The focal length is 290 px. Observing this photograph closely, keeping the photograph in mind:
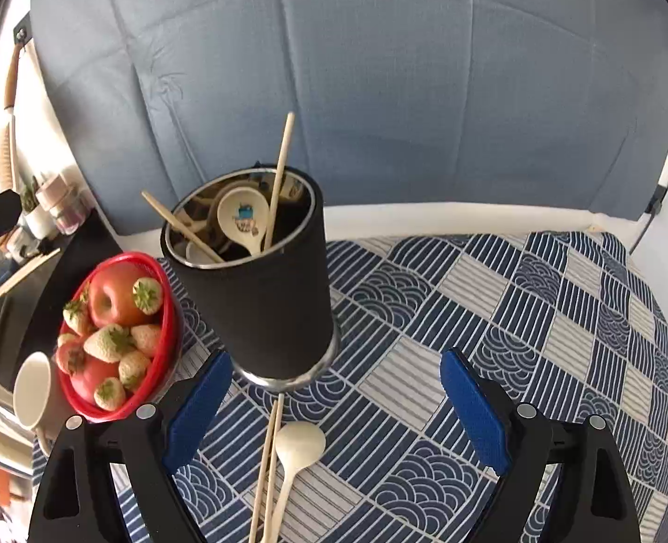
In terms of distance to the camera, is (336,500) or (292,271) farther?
(336,500)

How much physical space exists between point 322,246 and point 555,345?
0.290 meters

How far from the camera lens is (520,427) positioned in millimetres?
60

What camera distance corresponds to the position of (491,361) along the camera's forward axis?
0.250 m

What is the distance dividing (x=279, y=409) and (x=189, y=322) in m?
0.148

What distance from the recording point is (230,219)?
8.50 inches

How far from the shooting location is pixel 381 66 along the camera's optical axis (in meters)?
0.252

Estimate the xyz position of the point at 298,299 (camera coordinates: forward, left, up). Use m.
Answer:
(0.175, 0.022, -0.017)

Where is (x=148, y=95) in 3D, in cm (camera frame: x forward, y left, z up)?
(25.2, 23.0, 22.0)

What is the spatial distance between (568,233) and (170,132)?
624 mm

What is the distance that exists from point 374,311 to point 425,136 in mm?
224

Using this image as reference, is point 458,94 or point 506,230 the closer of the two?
point 458,94

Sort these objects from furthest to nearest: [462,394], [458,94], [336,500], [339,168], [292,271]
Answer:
[339,168], [458,94], [336,500], [292,271], [462,394]

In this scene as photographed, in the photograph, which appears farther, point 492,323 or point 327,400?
point 492,323

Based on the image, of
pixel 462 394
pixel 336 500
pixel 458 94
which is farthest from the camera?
pixel 458 94

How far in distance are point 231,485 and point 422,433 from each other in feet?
0.570

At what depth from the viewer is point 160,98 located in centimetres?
25.9

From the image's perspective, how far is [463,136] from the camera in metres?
0.315

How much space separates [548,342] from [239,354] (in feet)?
1.066

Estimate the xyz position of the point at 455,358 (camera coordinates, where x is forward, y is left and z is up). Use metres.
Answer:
(0.099, -0.046, -0.033)

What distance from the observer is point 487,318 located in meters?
0.283

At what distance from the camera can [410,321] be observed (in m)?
0.288

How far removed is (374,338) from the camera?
0.914ft
